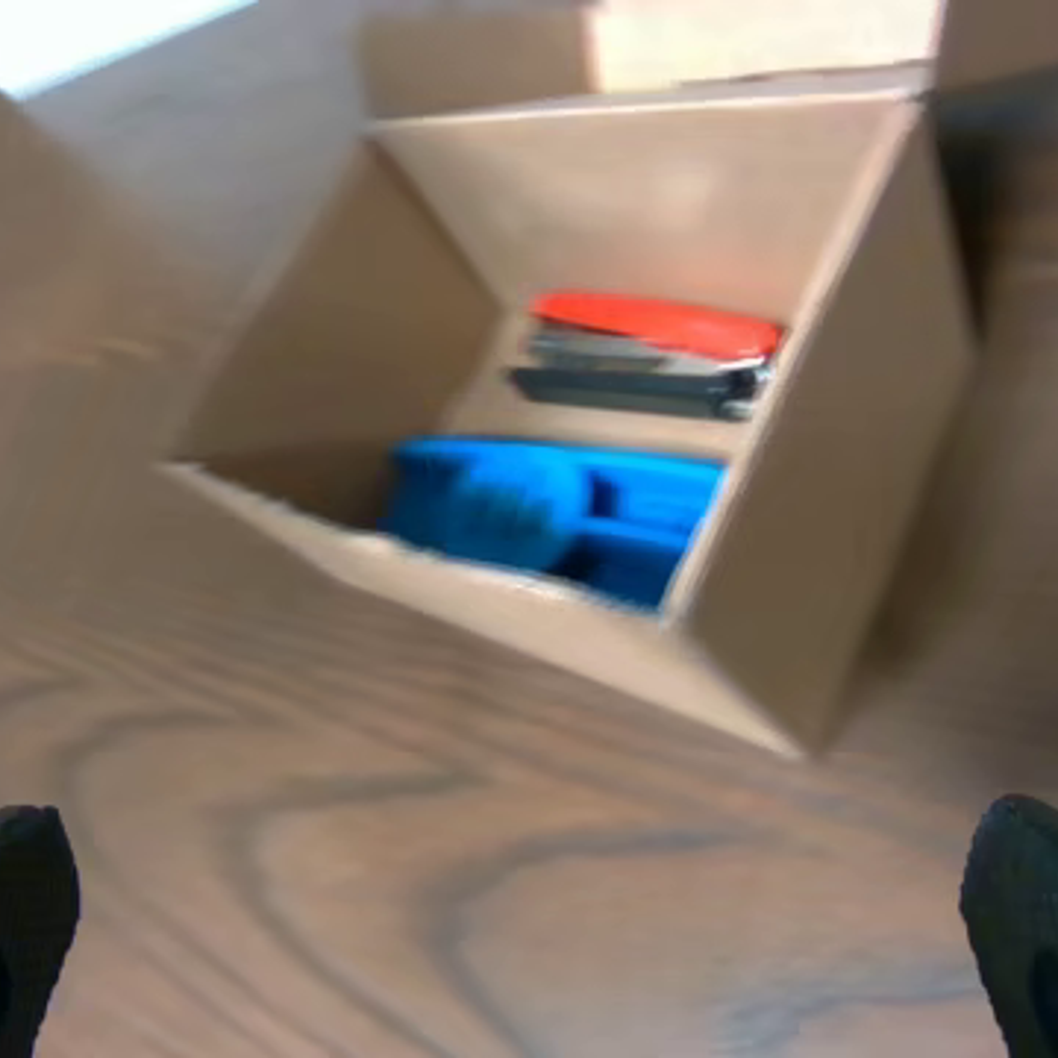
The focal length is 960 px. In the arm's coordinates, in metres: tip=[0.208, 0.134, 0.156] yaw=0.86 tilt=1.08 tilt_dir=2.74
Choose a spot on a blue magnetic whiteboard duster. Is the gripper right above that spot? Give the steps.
Blue magnetic whiteboard duster: at (571, 512)
Spot straight below the gripper: (875, 1018)
Offset right in the picture ≈ -0.057 m
Offset up in the picture ≈ 0.138 m
Picture right, in the arm's axes = (cos(yaw), sin(yaw)) = (cos(0.86), sin(0.86)) = (0.652, 0.758)
Picture up, in the arm's axes = (-sin(yaw), cos(yaw)) = (-0.758, 0.652)
Move = offset right × picture right + offset up × picture up = -0.057 × (0.652, 0.758) + 0.138 × (-0.758, 0.652) = (-0.142, 0.047) m
New position = tip + move = (0.208, 0.134) + (-0.142, 0.047) = (0.066, 0.181) m
Distance to move = √((-0.142)² + 0.047²) = 0.150 m
Lined up (within 0.02 m)? 0.150 ≥ 0.02, so no
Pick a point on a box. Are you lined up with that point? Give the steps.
Box: at (742, 195)
Spot straight below the gripper: (875, 1018)
Offset right in the picture ≈ 0.017 m (measured parallel to the ground, though from here the point appears left of the landing spot)
Offset up in the picture ≈ 0.198 m
Picture right, in the arm's axes = (cos(yaw), sin(yaw)) = (cos(0.86), sin(0.86)) = (0.652, 0.758)
Picture up, in the arm's axes = (-sin(yaw), cos(yaw)) = (-0.758, 0.652)
Move = offset right × picture right + offset up × picture up = 0.017 × (0.652, 0.758) + 0.198 × (-0.758, 0.652) = (-0.139, 0.142) m
New position = tip + move = (0.208, 0.134) + (-0.139, 0.142) = (0.069, 0.276) m
Distance to move = √((-0.139)² + 0.142²) = 0.199 m
Lined up (within 0.02 m)? 0.199 ≥ 0.02, so no
